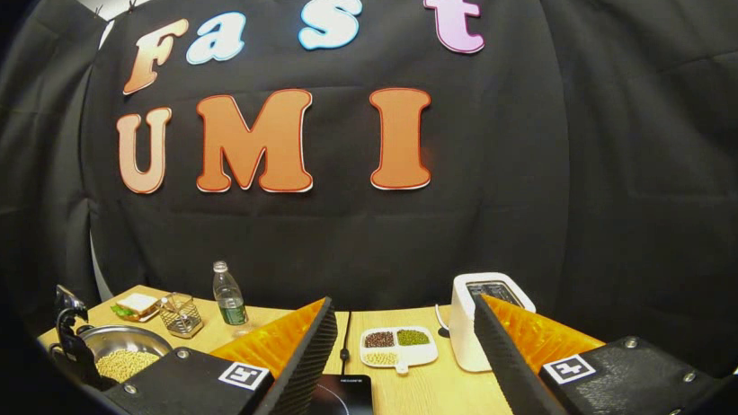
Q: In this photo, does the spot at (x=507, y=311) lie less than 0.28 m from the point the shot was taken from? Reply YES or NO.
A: YES
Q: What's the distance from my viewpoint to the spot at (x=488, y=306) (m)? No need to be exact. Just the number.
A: 0.13
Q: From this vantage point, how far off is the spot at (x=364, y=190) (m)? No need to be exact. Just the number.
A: 0.77
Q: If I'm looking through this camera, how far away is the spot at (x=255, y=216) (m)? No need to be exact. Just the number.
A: 0.78
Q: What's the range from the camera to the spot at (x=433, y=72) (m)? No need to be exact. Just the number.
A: 0.73
